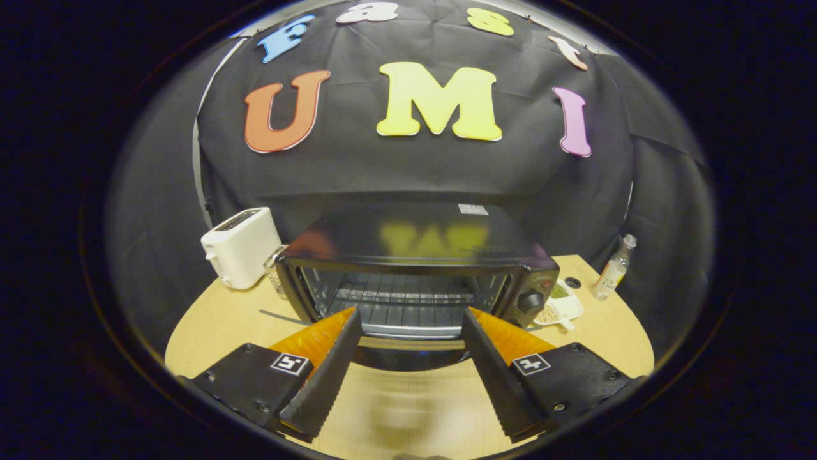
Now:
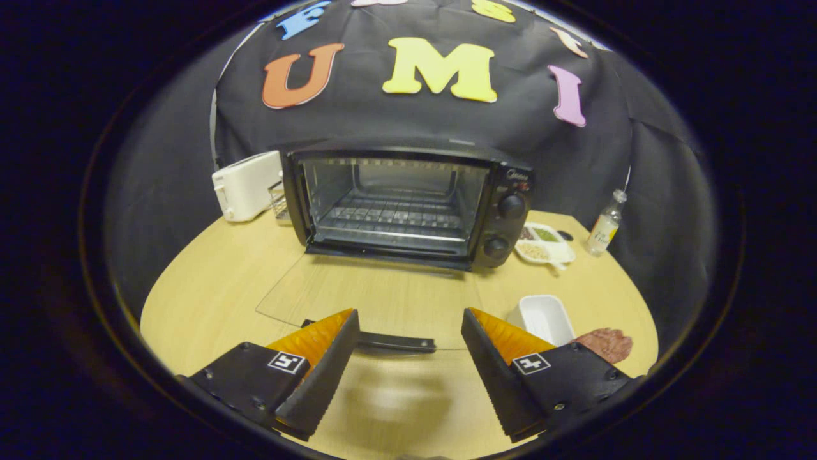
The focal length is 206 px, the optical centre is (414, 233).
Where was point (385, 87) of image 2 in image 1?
[380, 128]
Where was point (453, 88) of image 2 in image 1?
[455, 127]
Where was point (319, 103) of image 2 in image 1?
[307, 148]
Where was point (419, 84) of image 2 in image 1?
[417, 124]
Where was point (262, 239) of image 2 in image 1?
[266, 312]
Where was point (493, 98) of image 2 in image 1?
[497, 136]
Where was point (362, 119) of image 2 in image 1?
[356, 169]
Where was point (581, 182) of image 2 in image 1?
[585, 216]
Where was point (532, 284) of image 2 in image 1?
hidden
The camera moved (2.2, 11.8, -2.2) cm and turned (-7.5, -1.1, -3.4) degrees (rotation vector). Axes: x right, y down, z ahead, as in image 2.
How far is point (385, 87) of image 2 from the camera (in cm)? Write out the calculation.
In image 1: (380, 128)
Lens distortion: too large to triangulate
Estimated depth ≈ 45.7 cm
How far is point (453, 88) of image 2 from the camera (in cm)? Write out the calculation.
In image 1: (455, 127)
Lens distortion: too large to triangulate
Estimated depth ≈ 45.6 cm
